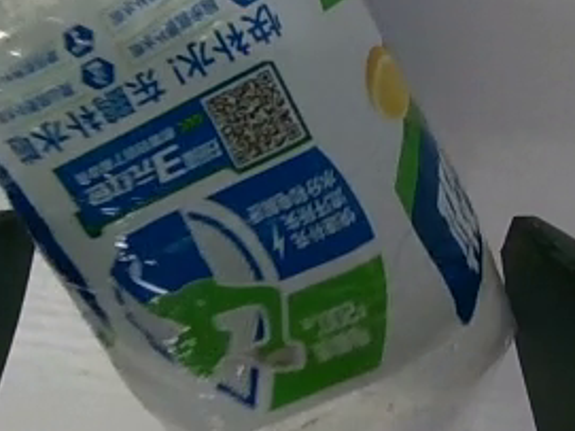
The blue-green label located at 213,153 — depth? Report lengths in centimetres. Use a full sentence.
Along the camera's viewing axis, the blue-green label located at 213,153 is 11.3 centimetres out.
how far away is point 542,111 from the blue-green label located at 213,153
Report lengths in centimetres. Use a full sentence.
A string stretched from the blue-green label located at 213,153 to point 542,111 would measure 9.0 centimetres.
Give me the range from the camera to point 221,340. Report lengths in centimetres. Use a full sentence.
In camera coordinates, point 221,340 has a depth of 12.2 centimetres.
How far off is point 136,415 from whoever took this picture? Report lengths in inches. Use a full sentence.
From the lens, point 136,415 is about 8.2 inches away.
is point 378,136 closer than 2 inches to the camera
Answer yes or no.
No
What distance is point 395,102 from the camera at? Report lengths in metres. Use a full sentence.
Point 395,102 sits 0.118 metres from the camera.
